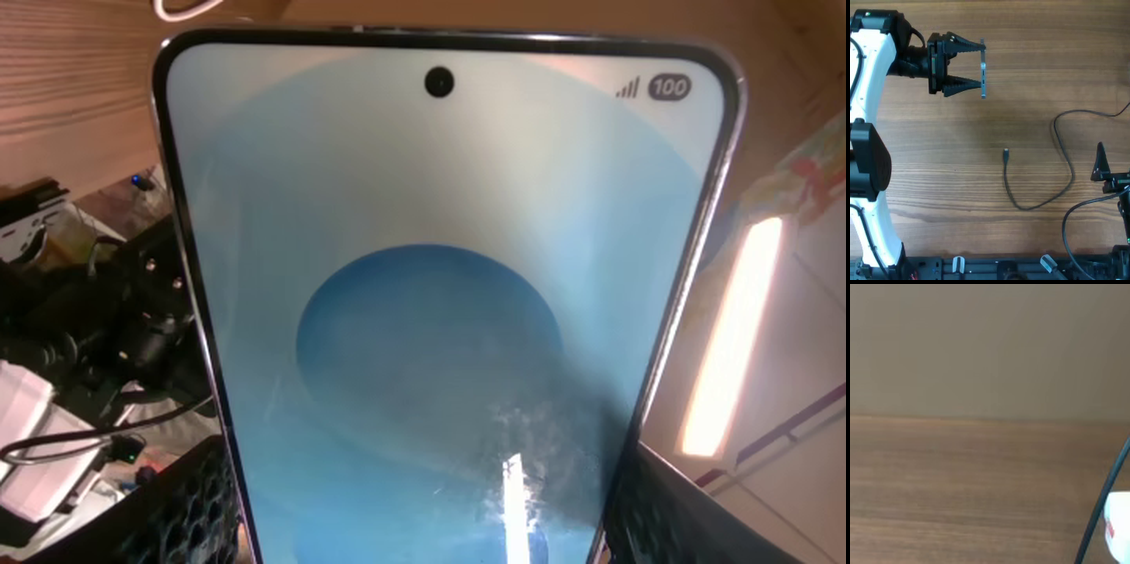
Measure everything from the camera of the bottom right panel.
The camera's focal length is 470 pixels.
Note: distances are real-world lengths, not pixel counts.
The segment joining the spot at <1030, 313> and the spot at <873, 392> has a length of 23.4 centimeters.
For the spot at <995, 494> versus the spot at <873, 392>, closer to the camera is the spot at <995, 494>.
The camera sees the spot at <919, 359> at a depth of 61.2 centimeters.
In the depth comparison of the spot at <1030, 313> and the spot at <1030, 501>, the closer one is the spot at <1030, 501>.
The image puts the spot at <1025, 313> at a depth of 58.8 centimeters.
Along the camera's viewing axis, the spot at <978, 437> is 59.4 centimeters out.
